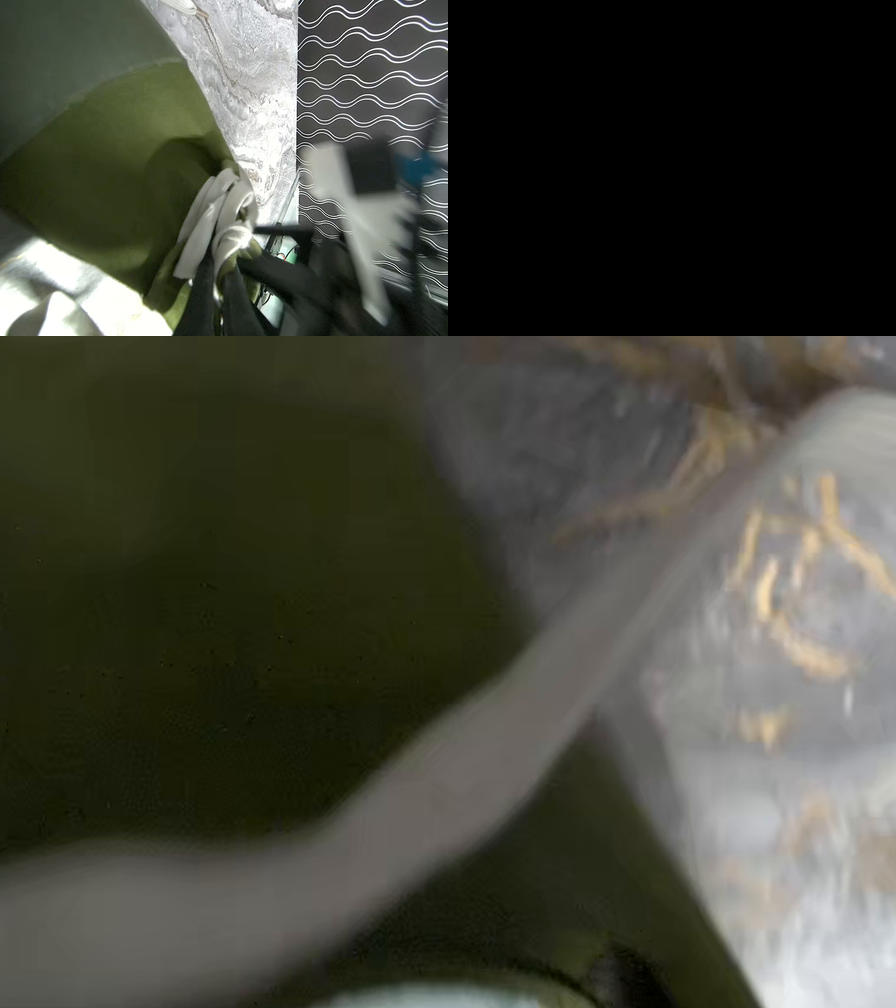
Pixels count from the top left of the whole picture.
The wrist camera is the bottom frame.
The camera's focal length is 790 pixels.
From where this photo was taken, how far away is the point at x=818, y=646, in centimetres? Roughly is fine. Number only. 11
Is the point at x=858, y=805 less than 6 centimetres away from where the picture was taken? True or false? false
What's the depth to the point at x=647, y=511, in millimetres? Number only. 102
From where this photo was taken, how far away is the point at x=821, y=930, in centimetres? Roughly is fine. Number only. 13
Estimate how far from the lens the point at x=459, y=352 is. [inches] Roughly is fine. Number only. 4
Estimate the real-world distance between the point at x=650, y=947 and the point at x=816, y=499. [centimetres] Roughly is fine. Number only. 6
